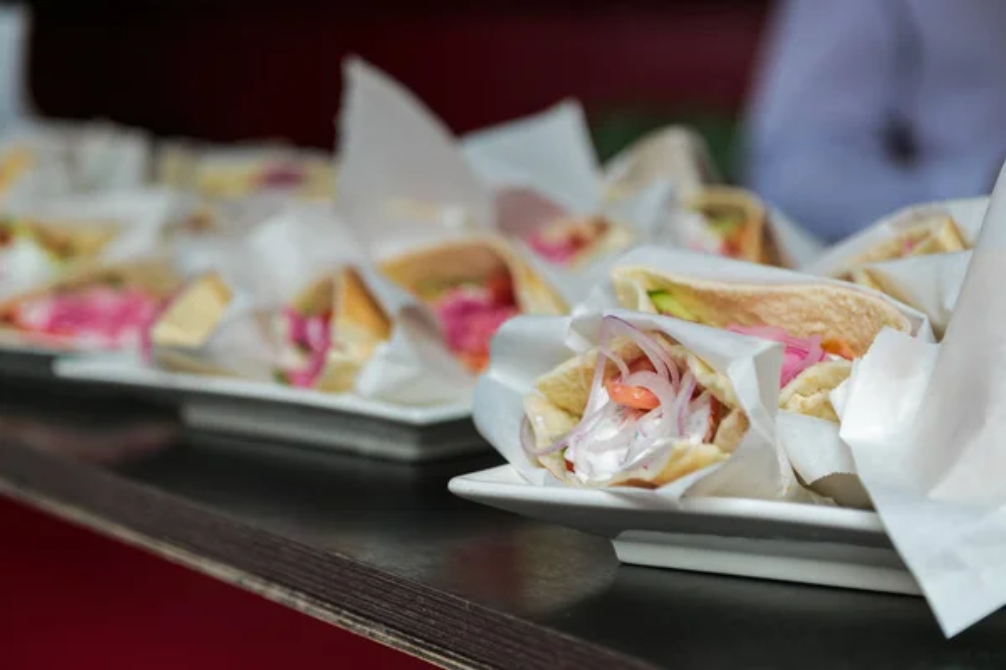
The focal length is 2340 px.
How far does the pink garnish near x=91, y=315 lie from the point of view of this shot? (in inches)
~61 inches

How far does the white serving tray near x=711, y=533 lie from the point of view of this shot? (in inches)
~34 inches

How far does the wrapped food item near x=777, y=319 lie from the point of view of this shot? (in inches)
~37 inches

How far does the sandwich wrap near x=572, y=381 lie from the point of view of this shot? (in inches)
~37 inches

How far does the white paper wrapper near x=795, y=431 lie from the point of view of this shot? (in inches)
~34 inches

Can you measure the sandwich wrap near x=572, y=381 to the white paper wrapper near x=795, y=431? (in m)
~0.10 metres

